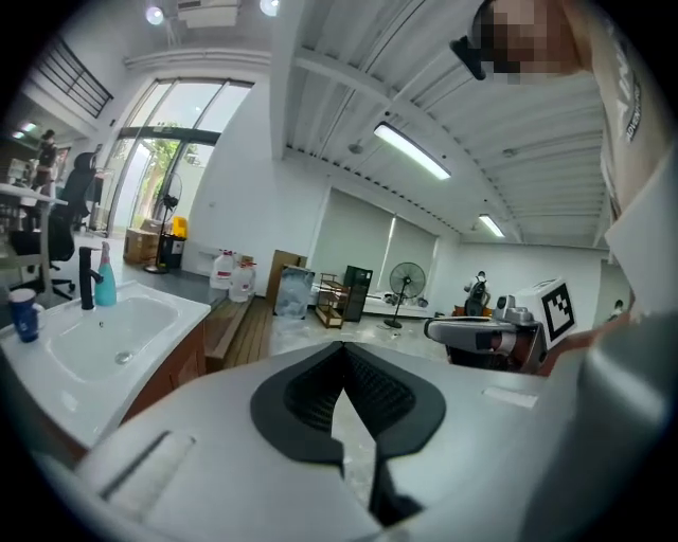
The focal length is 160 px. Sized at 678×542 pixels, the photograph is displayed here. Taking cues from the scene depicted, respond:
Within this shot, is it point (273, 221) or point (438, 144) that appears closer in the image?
point (438, 144)

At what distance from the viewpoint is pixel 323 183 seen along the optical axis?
285.7 centimetres

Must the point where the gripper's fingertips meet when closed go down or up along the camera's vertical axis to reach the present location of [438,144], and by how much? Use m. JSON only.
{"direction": "up", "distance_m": 1.616}

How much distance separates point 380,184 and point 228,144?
10.107 ft

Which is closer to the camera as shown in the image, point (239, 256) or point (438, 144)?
point (438, 144)

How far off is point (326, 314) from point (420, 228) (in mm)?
3212

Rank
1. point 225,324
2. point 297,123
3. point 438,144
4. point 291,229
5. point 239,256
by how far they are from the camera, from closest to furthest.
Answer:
1. point 225,324
2. point 438,144
3. point 297,123
4. point 239,256
5. point 291,229

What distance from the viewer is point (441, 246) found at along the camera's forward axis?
4147 millimetres

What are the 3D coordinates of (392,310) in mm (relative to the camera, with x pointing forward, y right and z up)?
(3790, 1235, -1043)

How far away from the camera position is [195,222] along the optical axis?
213.2cm

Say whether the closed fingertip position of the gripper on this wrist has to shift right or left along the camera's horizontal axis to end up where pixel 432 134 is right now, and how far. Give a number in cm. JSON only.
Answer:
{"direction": "right", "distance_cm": 106.3}

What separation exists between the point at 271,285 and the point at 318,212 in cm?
158.3

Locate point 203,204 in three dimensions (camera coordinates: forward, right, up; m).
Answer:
(2.150, -2.361, 1.089)

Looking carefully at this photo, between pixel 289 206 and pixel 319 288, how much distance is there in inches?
62.87

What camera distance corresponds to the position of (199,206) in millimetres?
2125

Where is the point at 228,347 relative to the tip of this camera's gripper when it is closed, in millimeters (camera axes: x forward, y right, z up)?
(942, -915, -581)

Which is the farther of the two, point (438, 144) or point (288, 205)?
point (288, 205)

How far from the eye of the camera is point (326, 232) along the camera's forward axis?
306.5 centimetres

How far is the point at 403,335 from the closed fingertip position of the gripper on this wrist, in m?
3.229

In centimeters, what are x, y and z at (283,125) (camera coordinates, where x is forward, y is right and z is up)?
(160.4, -75.8, 184.9)

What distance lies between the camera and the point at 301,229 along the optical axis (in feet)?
9.284

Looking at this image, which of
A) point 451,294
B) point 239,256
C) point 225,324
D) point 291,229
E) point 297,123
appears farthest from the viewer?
point 451,294

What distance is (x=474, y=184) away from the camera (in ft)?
6.511

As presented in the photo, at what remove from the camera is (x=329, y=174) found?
2.816m

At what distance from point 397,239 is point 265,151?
3349mm

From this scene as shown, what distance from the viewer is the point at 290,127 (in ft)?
6.301

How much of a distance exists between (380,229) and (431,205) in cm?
134.9
